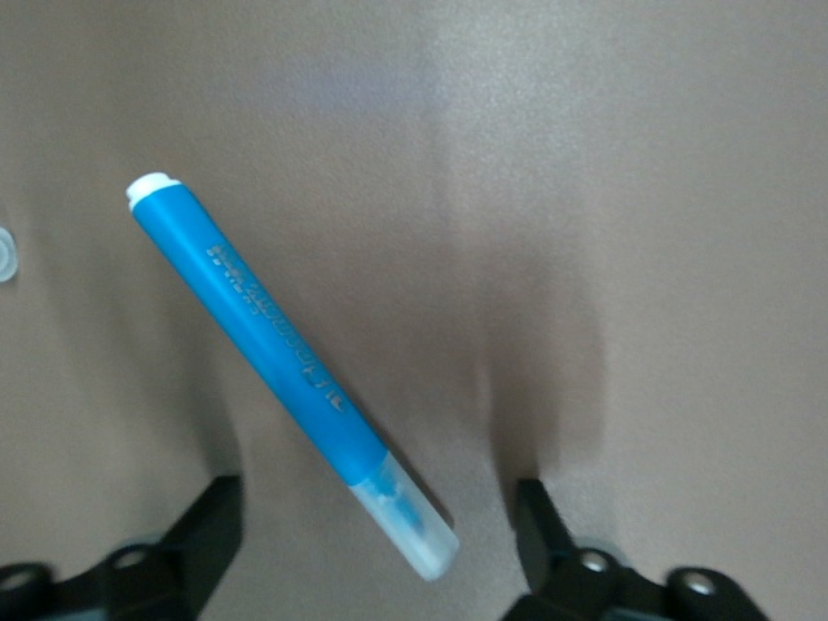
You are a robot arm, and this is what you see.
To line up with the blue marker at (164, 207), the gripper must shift left.
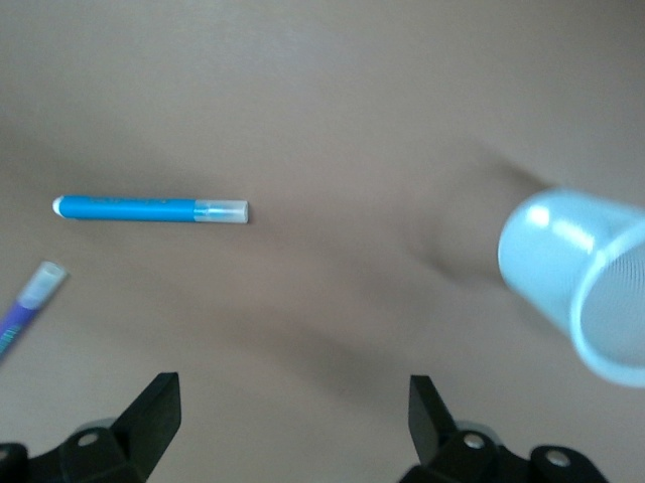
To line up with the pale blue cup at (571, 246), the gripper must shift right.
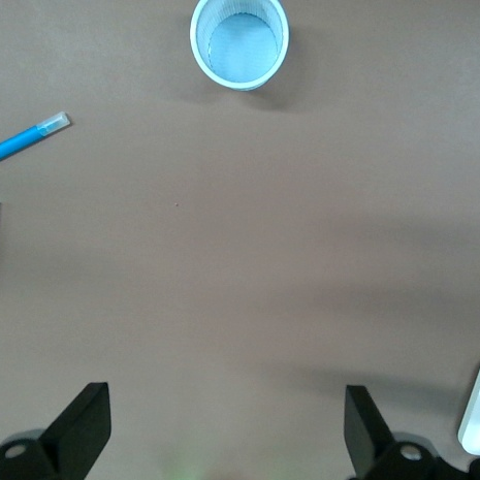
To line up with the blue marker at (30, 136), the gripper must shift left.
